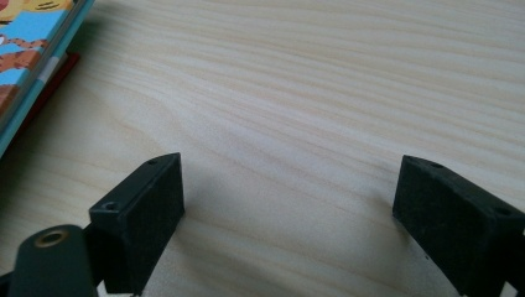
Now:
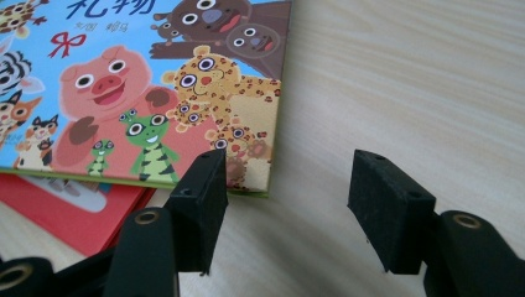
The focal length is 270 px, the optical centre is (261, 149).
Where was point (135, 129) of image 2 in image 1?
out of view
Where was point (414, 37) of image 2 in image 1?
[241, 180]
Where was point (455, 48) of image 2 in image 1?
[300, 198]
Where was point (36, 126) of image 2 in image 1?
out of view
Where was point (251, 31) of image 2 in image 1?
out of view
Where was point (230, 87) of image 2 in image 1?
out of view
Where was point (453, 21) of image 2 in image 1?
[297, 142]
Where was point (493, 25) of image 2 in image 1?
[348, 146]
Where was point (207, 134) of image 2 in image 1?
out of view
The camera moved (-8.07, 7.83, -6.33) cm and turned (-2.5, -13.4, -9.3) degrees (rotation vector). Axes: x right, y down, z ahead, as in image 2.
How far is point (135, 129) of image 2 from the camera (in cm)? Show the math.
Match in image 1: out of view, so can't triangulate
Estimated depth ≈ 9.8 cm
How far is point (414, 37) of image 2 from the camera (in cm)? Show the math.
Match in image 1: (241, 180)
Lens distortion: small
Without the rotation = (241, 180) rotated by (2.5, 13.4, 9.3) degrees = (300, 170)
Disparity in y = 170 − 37 = 133 px
Pixels from centre = 170 − 149 = 21 px
Depth = (focal length × move down − pixels from centre × move ahead) / disparity = (270 × 7.83 − 21 × (-6.33)) / 133 = (2114.1 − (-132.93)) / 133 = 2247.03 / 133 = 16.9 cm
